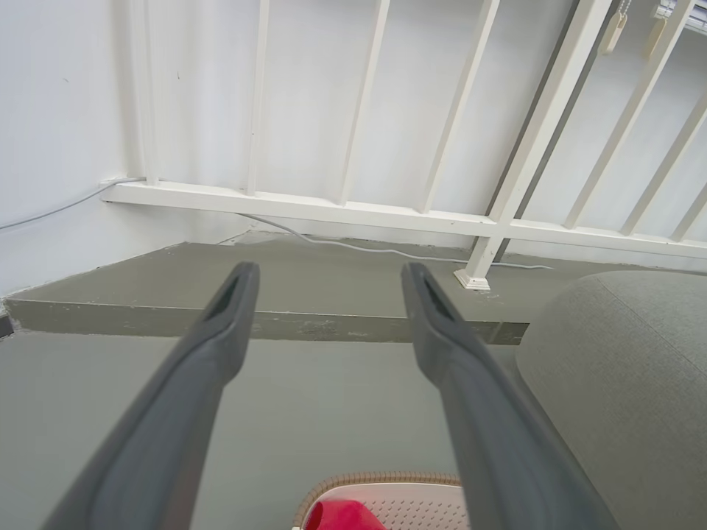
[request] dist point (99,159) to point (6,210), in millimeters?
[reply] 166 millimeters
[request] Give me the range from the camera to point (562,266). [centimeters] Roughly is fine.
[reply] 116 centimeters
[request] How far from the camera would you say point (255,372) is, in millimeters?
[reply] 662 millimeters
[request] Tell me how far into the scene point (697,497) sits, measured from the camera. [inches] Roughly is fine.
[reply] 16 inches
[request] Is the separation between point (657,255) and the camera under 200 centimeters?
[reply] yes
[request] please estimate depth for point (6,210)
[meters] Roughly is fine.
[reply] 0.50 meters
